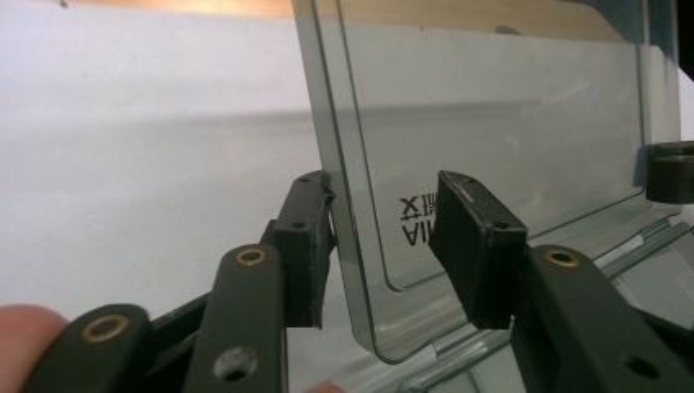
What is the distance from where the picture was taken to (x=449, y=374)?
11.9cm

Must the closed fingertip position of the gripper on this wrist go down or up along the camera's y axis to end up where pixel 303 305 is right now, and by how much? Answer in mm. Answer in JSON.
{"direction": "down", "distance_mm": 21}

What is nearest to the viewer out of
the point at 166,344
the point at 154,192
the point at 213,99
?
the point at 166,344

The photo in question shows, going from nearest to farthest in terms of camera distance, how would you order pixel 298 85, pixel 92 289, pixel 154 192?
pixel 92 289 → pixel 154 192 → pixel 298 85

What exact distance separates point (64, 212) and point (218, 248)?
0.159ft

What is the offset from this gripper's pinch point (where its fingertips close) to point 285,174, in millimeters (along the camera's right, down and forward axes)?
(-36, -11, 38)

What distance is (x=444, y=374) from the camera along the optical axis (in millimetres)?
118

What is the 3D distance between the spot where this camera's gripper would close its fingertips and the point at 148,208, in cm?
8.0

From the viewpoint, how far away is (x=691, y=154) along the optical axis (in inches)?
7.47

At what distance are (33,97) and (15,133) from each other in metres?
0.02

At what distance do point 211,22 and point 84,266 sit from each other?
131 millimetres

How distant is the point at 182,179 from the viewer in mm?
132

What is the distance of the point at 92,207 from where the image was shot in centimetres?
11.6

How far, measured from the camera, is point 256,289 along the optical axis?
0.06m

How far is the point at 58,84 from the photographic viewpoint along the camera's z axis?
0.13m

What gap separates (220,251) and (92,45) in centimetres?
10.5

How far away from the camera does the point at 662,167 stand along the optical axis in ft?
0.61

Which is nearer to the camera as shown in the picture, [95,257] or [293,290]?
[293,290]

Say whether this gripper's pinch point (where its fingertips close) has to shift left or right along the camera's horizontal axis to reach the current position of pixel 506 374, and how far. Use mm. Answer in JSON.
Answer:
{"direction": "right", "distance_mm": 39}

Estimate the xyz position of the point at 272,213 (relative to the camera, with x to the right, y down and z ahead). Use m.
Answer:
(-0.029, 0.006, 0.139)

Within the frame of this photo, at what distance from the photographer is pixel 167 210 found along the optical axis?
0.409ft

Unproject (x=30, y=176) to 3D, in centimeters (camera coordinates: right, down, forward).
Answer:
(-10.3, -0.7, 11.4)

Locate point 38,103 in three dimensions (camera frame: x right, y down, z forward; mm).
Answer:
(-111, -33, 127)

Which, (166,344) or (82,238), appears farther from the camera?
(82,238)

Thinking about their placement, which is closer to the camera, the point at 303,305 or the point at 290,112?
the point at 303,305

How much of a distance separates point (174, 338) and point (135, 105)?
11.2 centimetres
